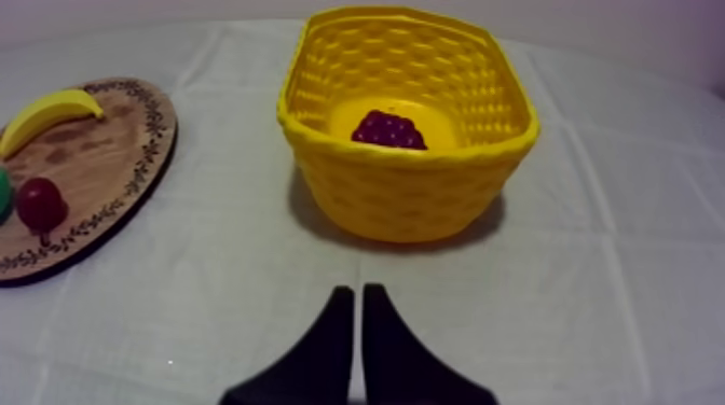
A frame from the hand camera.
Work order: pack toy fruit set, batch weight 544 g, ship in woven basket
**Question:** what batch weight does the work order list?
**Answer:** The work order lists a batch weight of 544 g.

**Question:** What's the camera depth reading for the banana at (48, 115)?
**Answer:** About 38.1 centimetres

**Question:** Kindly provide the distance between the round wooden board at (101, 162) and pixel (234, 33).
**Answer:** About 29.6 centimetres

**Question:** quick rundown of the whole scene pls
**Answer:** A table covered with a pale cloth has a woven-look basket on it with a bunch of toy grapes inside. On the left, a round wooden board with a decorated rim holds a banana, a small red fruit and a green item cut off by the frame. Dark gripper fingers show at the bottom edge.

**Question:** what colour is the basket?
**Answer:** Yellow.

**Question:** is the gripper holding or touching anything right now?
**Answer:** No, the gripper is empty and not touching any object.

